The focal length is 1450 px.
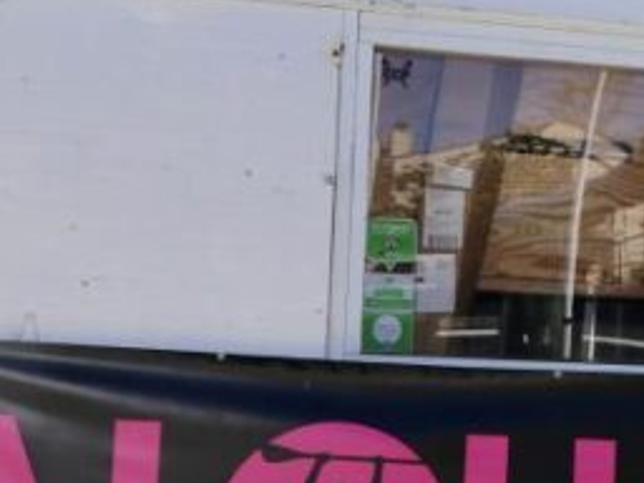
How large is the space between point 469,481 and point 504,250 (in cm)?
73

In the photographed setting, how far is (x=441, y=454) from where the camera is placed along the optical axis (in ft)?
13.5

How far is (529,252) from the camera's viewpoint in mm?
4422

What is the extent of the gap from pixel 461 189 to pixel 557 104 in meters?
0.40

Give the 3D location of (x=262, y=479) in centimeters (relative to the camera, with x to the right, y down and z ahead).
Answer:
(-16, 66, 403)

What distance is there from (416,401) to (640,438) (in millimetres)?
690

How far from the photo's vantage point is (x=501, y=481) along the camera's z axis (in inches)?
163

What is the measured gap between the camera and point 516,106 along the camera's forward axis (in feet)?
14.5

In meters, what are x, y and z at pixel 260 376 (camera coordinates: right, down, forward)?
(-0.17, 0.38, 4.04)

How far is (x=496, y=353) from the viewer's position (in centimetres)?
430

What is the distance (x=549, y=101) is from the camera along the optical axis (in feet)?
14.5

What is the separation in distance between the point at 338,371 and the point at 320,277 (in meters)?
0.28

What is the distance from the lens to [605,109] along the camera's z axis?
176 inches

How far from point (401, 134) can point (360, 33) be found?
0.32 metres

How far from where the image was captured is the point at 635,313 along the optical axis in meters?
4.43

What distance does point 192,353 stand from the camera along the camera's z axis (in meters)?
4.03

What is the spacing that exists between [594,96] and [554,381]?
90 cm

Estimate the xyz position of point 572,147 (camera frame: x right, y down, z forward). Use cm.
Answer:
(77, -29, 445)
